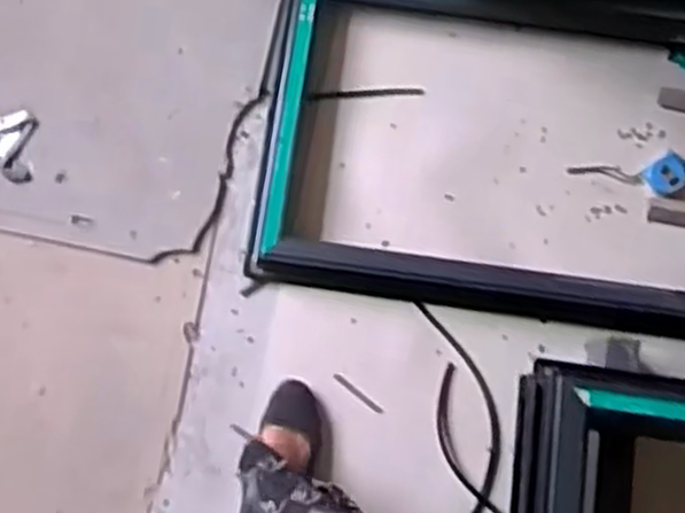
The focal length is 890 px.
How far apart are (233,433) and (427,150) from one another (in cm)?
60.4

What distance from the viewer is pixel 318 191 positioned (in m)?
1.589

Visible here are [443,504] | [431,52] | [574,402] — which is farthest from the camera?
[431,52]

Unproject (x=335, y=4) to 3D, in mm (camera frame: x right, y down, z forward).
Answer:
(-13, -464, 1611)

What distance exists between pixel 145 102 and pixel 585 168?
32.05 inches

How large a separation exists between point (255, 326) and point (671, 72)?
920 millimetres

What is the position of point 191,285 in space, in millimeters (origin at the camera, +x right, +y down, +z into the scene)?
(-263, 48, 1548)

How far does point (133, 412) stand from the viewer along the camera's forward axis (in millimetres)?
1505

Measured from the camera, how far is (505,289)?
1602 millimetres

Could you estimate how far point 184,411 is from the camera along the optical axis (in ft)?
4.956

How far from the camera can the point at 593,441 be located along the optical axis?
1.394 meters

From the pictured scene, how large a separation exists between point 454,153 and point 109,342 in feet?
2.290

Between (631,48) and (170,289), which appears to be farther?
(631,48)

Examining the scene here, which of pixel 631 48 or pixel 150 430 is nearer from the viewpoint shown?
pixel 150 430

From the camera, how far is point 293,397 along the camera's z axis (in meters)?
1.478

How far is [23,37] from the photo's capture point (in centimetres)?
161.5

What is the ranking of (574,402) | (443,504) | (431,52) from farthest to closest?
(431,52) > (443,504) > (574,402)

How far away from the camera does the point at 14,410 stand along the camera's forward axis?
149.4 centimetres

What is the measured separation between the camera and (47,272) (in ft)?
5.030

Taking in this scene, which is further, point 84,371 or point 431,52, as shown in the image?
point 431,52

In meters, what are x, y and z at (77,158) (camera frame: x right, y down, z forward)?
(-0.478, -0.176, 1.586)

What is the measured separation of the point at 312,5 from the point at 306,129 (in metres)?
0.225

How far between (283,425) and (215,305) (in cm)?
23.6
